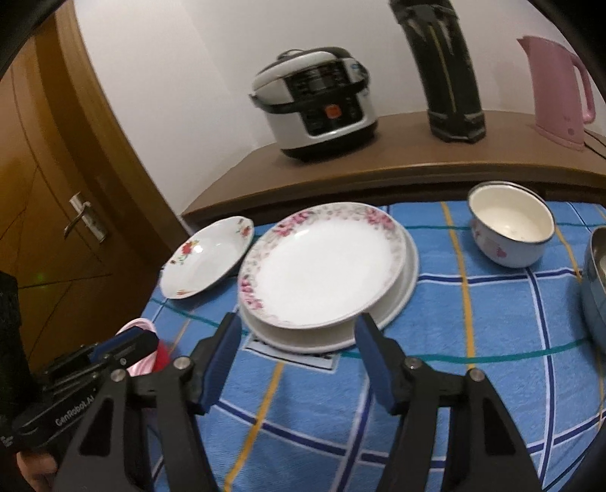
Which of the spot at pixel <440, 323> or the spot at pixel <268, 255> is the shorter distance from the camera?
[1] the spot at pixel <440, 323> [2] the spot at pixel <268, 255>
[1] the spot at pixel <440, 323>
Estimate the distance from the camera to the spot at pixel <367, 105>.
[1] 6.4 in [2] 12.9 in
[2] 12.9 in
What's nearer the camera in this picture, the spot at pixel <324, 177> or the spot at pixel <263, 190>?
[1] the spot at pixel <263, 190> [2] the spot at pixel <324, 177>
[2] the spot at pixel <324, 177>
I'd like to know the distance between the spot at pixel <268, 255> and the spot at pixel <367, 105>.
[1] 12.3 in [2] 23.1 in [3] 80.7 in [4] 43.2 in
[1] 12.3 in
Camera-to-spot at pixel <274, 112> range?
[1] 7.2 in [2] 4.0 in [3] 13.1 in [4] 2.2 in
[3] 13.1 in
